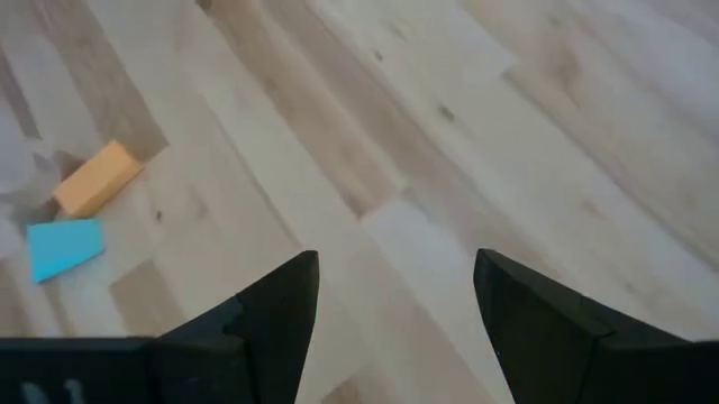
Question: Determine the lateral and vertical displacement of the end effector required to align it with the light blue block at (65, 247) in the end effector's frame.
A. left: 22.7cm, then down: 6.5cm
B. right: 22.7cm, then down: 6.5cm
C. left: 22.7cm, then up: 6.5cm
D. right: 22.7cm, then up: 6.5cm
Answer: A

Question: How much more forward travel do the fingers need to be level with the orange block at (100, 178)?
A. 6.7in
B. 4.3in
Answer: A

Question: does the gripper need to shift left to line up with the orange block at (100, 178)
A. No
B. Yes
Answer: B

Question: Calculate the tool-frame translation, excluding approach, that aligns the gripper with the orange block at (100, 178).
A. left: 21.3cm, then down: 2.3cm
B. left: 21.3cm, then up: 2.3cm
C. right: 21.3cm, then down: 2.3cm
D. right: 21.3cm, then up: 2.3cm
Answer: A

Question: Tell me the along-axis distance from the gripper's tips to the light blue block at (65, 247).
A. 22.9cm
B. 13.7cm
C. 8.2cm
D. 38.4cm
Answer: B

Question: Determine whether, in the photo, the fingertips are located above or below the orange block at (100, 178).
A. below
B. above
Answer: A

